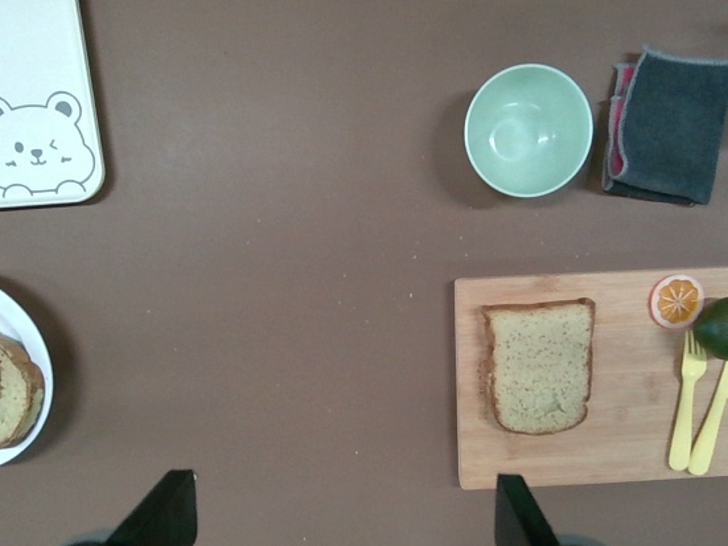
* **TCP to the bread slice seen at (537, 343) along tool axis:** 0.362 m
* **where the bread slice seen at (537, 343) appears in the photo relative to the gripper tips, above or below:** above
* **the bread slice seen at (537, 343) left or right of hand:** right
